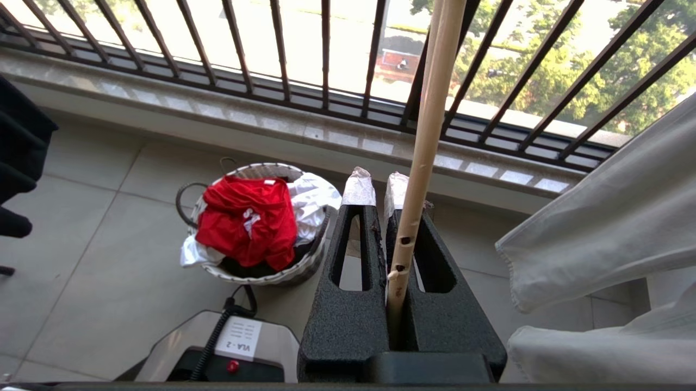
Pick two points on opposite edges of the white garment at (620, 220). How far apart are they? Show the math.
True size ≈ 18.0 cm
Edges: (587, 176), (659, 271)
Apparent size = √((659 − 587)² + (271 − 176)²) = 119 px
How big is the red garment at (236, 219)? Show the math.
True size ≈ 26.9 cm
Edges: (199, 215), (296, 227)
Apparent size = √((296 − 199)² + (227 − 215)²) = 98 px
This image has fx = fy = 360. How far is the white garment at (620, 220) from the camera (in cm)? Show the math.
Distance = focal length × true size / apparent size = 360 × 18.0 / 119 = 54.5 cm
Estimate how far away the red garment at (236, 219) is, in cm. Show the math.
Distance = focal length × true size / apparent size = 360 × 26.9 / 98 = 98.8 cm
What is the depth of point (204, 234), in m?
0.925
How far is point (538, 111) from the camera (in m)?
1.016
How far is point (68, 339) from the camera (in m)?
1.169
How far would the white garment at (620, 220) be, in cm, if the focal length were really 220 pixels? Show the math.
Distance = focal length × true size / apparent size = 220 × 18.0 / 119 = 33.3 cm
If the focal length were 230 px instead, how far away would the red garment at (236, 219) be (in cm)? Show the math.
Distance = focal length × true size / apparent size = 230 × 26.9 / 98 = 63.1 cm
